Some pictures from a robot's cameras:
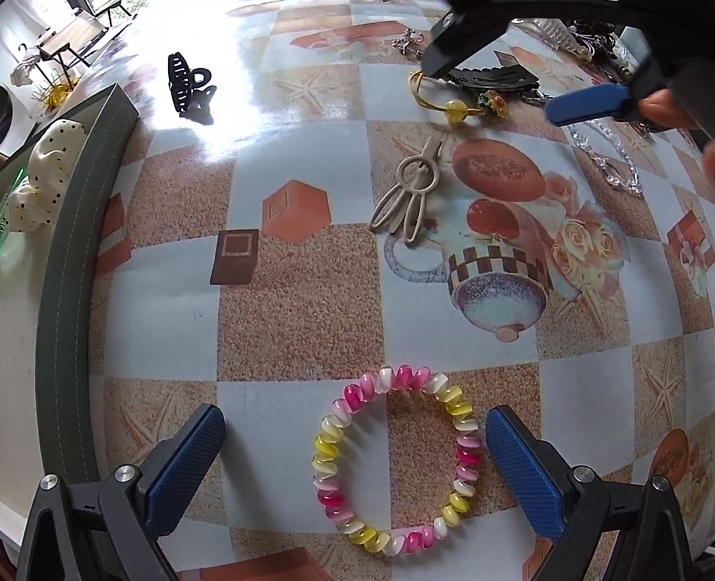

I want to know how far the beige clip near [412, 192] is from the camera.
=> About 13.4 cm
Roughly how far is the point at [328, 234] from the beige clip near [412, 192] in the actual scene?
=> About 4.2 cm
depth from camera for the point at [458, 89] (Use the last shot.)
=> About 16.2 cm
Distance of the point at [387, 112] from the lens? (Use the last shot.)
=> About 15.3 cm
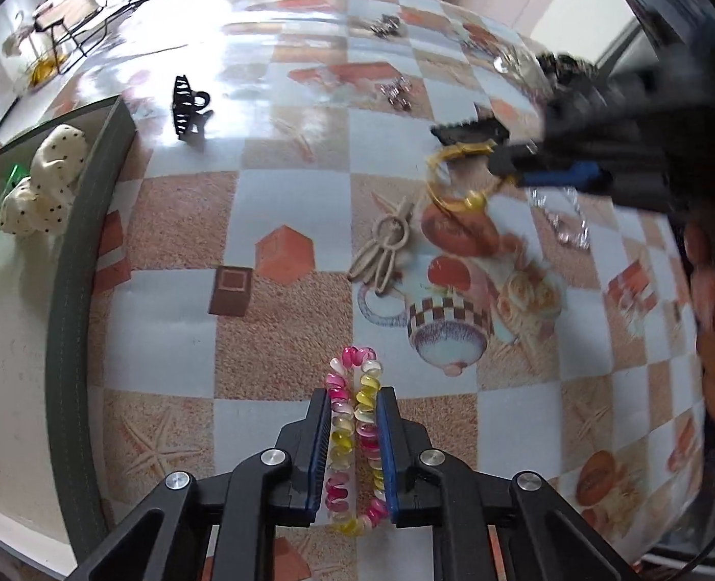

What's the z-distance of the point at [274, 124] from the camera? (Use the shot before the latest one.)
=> About 15.1 cm
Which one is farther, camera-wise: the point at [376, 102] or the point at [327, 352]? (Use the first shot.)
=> The point at [376, 102]
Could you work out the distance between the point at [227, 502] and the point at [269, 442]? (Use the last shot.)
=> About 7.9 cm
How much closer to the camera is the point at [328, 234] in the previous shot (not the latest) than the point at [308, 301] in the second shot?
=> 2.2 cm
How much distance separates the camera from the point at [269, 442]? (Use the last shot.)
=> About 12.7 cm
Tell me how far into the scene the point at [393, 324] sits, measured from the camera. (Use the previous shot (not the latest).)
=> About 11.9 cm
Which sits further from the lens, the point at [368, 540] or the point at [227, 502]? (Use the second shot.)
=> The point at [368, 540]
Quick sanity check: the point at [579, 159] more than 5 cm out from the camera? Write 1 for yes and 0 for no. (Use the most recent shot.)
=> 1
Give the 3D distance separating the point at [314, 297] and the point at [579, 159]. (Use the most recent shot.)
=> About 14.3 cm
